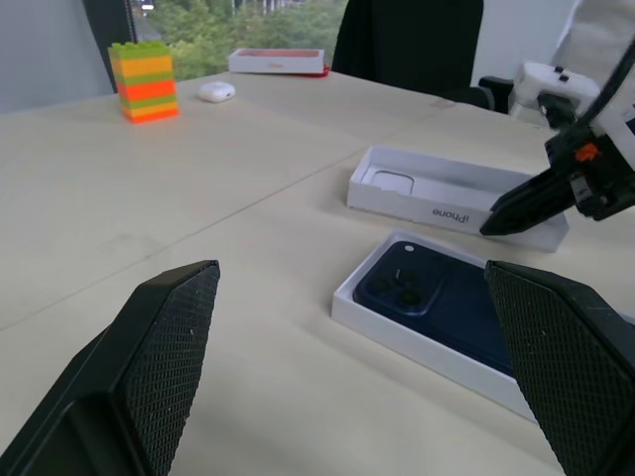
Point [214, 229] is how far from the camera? 29.7 centimetres
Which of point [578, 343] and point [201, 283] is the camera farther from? point [201, 283]
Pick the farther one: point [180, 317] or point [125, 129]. point [125, 129]
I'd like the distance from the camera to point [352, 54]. 95.5 centimetres
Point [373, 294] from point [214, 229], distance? 13.6 centimetres
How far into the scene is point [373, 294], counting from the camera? 22.7 centimetres
